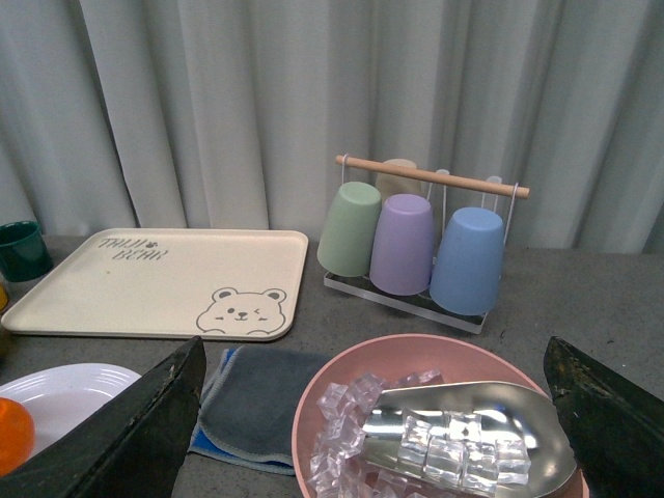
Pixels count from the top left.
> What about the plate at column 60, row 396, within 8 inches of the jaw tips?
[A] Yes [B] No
B
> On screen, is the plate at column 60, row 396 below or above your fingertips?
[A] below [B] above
A
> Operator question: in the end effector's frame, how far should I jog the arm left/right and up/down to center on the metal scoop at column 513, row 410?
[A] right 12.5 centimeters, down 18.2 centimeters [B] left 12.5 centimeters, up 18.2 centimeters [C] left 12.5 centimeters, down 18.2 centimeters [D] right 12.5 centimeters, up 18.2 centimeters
A
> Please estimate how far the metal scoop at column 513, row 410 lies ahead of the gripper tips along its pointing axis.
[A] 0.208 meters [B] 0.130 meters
B
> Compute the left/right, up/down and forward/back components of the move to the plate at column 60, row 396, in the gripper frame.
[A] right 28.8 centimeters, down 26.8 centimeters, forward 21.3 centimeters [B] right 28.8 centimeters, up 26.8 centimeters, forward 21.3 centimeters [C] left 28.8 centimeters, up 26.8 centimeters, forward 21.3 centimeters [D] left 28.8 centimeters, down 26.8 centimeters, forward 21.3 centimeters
D
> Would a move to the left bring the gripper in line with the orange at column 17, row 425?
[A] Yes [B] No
A
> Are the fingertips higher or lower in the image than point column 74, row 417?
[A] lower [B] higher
B
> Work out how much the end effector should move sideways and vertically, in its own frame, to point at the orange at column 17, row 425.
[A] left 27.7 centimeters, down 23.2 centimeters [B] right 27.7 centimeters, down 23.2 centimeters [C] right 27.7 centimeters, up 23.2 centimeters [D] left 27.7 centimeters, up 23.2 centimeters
A
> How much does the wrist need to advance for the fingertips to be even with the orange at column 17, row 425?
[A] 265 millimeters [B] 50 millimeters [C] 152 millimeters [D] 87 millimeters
C
